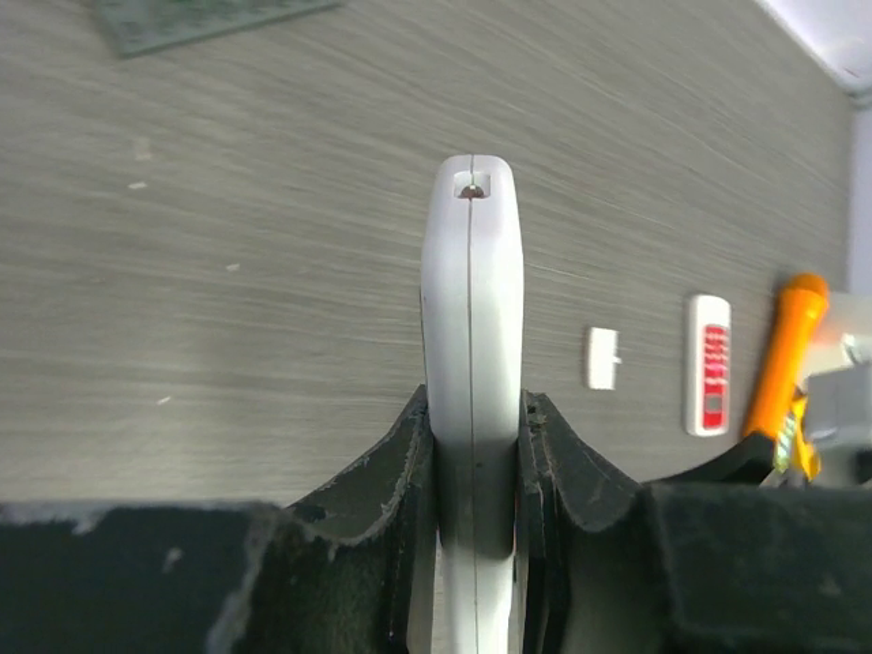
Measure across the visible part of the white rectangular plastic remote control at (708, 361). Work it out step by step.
Actual size ≈ 13.4 cm
Opposite edges: (707, 436), (709, 296)
Size in pixels = √((709 - 707)² + (436 - 296)²) = 140 px
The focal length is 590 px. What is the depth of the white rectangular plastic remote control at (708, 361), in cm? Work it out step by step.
Distance from the camera = focal length · actual size / size in pixels = 590 · 13.4 / 140 = 56.5 cm
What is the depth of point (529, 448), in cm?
10.2
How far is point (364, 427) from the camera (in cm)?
34.7
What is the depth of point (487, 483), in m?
0.109
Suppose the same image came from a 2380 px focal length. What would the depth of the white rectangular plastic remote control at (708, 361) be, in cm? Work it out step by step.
Distance from the camera = focal length · actual size / size in pixels = 2380 · 13.4 / 140 = 227.8 cm
